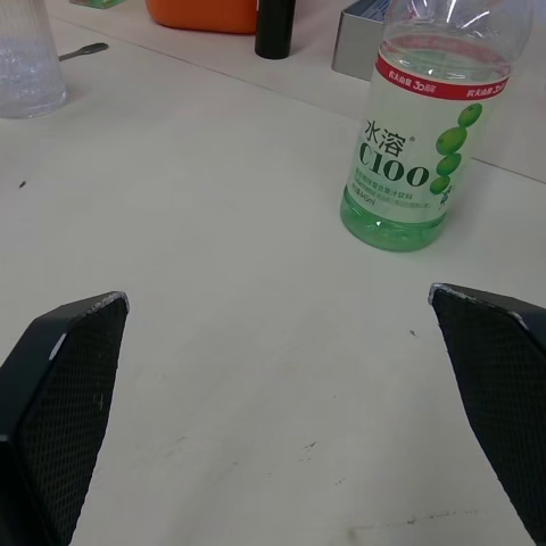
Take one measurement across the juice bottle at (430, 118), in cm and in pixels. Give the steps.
Physical span ≈ 5.8 cm
Edge pixels: (367, 103), (482, 131)
Span in the image = √((482 − 367)² + (131 − 103)²) = 118 px
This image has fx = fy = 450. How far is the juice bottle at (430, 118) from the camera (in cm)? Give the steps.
Depth = focal length × physical span / span in the image = 450 × 5.8 / 118 = 22.1 cm
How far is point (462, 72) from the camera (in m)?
0.195
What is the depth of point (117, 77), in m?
0.419
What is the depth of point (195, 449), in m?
0.180
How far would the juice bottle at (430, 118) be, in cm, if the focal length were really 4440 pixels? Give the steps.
Depth = focal length × physical span / span in the image = 4440 × 5.8 / 118 = 218.2 cm
